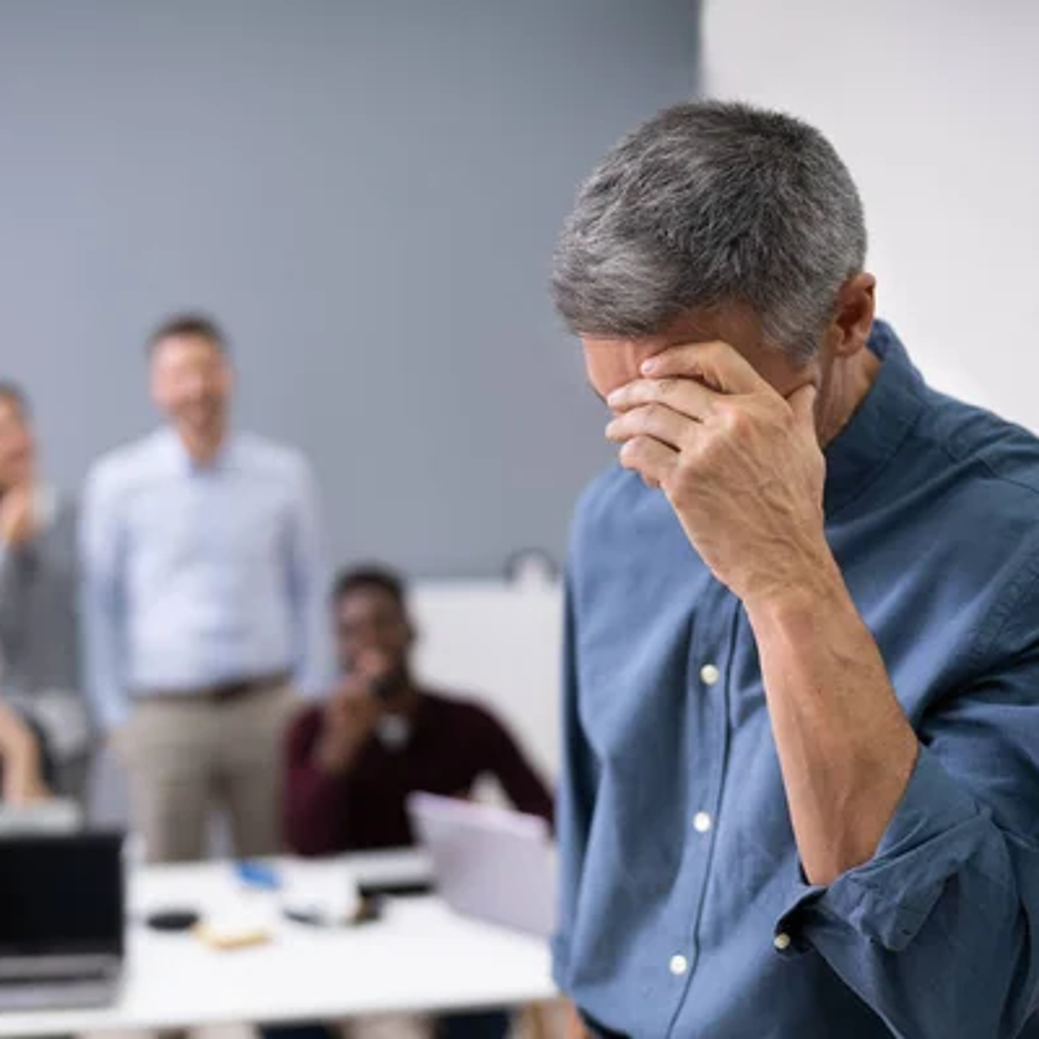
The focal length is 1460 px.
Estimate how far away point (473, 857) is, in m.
2.430
